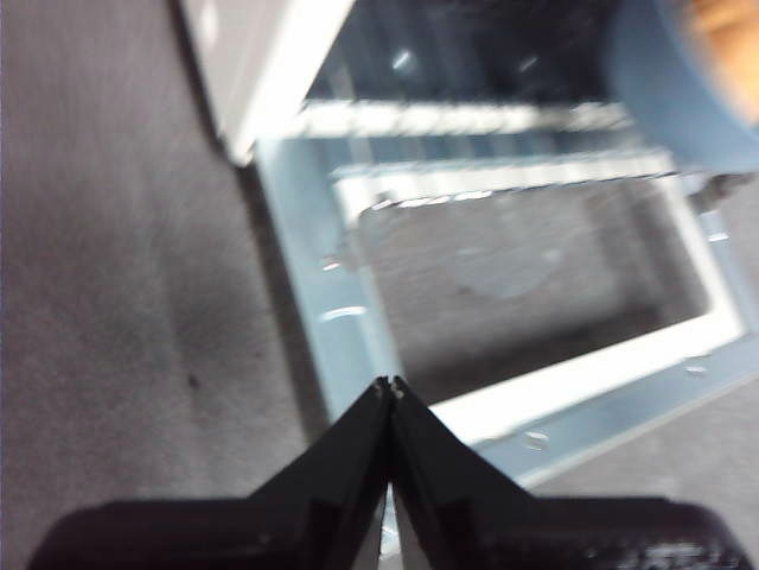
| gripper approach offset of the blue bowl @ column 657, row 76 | 14.2 cm |
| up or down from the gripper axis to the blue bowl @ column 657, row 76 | Up |
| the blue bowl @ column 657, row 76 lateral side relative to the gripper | Right |
